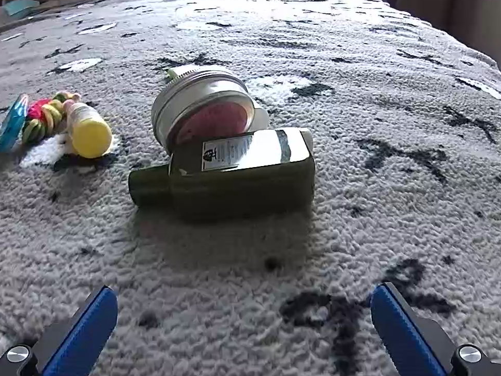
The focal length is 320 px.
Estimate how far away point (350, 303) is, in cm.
13.7
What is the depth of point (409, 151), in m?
0.231
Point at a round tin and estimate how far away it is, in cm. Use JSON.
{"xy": [206, 108], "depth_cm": 18.2}
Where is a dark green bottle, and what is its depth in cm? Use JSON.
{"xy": [232, 176], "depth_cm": 16.6}
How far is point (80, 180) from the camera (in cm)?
20.7
